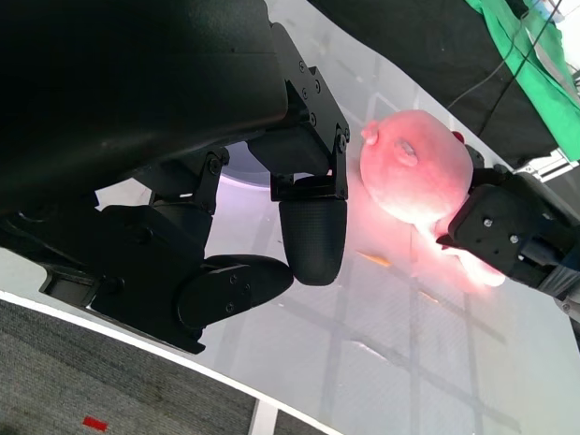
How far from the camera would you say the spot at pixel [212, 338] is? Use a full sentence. The depth of the spot at pixel [212, 338] is 23.8cm.
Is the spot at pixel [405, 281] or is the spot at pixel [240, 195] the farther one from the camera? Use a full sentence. Given the spot at pixel [405, 281] and the spot at pixel [240, 195], the farther one from the lens is the spot at pixel [405, 281].
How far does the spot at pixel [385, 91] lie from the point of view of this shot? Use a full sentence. The scene depth at the spot at pixel [385, 91] is 54.9cm.
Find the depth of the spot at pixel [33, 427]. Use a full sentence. The distance from the camera to the spot at pixel [33, 427] comes out to 69.1cm.
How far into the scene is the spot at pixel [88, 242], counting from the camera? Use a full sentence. The distance between the lens and the spot at pixel [88, 242] is 7.7cm.
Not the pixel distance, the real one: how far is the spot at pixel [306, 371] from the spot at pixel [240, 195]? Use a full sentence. In the real scene, the spot at pixel [306, 371] and the spot at pixel [240, 195] are separated by 14.5cm, point to point.
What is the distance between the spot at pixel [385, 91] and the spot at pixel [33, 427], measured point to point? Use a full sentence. The spot at pixel [33, 427] lies at a distance from the spot at pixel [385, 91] of about 86.2cm.
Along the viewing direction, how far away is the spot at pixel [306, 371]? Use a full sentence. The scene depth at the spot at pixel [306, 371] is 26.8cm.
